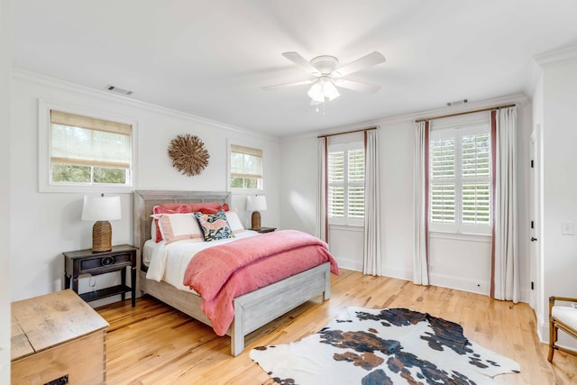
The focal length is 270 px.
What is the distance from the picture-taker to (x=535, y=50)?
241 cm

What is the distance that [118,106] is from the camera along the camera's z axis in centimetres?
354

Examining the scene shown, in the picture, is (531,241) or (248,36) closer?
(248,36)

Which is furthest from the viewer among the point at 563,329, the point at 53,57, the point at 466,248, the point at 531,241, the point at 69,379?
the point at 466,248

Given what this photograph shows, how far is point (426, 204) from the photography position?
4133 millimetres

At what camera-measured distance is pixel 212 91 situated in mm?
3361

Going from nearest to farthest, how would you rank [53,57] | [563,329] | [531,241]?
[563,329], [53,57], [531,241]

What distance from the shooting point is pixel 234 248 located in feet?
8.73

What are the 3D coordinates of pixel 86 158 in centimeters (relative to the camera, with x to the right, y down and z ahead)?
(-243, -41, 330)

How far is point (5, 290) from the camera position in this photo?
36.5 inches

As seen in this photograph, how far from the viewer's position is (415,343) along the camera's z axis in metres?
2.53

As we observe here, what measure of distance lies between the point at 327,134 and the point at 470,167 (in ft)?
7.85

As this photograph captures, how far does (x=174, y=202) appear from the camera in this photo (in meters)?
4.07

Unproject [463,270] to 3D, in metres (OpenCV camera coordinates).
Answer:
(2.50, 1.11, 3.92)

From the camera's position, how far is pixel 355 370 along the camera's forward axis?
2.14m

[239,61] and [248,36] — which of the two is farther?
[239,61]

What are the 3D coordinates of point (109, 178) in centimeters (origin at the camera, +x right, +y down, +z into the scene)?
(-230, -19, 354)

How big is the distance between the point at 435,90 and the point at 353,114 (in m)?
1.24

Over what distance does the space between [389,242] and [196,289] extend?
3257 mm

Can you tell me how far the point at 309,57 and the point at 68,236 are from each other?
10.7 ft

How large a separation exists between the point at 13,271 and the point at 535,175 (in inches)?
221

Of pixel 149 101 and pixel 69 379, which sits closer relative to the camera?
pixel 69 379

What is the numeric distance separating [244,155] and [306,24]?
3460 mm
